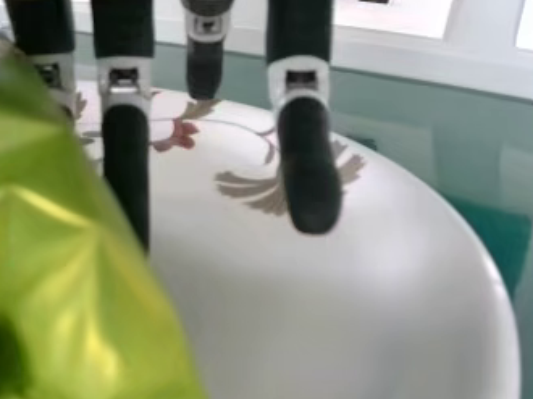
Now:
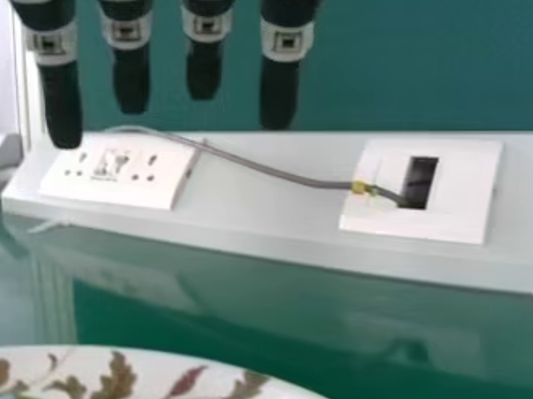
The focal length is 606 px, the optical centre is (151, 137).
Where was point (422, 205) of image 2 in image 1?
[384, 0]
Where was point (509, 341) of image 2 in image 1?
[465, 118]
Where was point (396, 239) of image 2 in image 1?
[355, 31]
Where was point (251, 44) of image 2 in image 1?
out of view
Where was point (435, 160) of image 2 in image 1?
out of view
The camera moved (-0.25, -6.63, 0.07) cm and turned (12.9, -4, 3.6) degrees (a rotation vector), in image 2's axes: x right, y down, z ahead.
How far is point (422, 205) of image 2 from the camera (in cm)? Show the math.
Match in image 1: (384, 0)
Lens distortion: too large to triangulate
Estimated depth ≈ 42.0 cm
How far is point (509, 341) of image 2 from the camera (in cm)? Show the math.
Match in image 1: (465, 118)
Lens distortion: too large to triangulate
Estimated depth ≈ 29.1 cm
